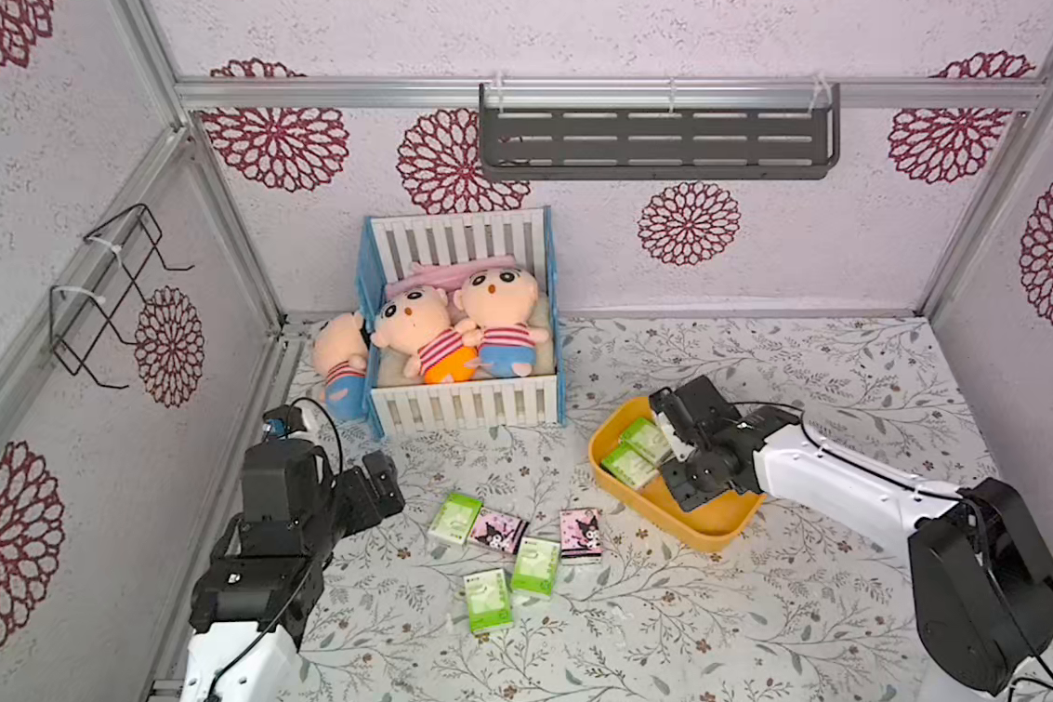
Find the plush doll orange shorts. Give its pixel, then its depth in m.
(420, 326), 1.037 m
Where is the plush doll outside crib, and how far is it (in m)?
(338, 341), 1.086 m
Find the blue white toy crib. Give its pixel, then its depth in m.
(458, 309), 1.070 m
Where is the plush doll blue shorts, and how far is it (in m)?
(498, 306), 1.049 m
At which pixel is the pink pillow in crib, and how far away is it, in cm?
(446, 275), 115.2 cm
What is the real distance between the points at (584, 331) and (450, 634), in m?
0.56
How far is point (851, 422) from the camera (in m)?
1.10
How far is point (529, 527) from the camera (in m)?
0.97
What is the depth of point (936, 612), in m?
0.50
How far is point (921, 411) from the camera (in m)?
1.11
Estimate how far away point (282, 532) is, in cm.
57.2
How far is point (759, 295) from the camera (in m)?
1.28
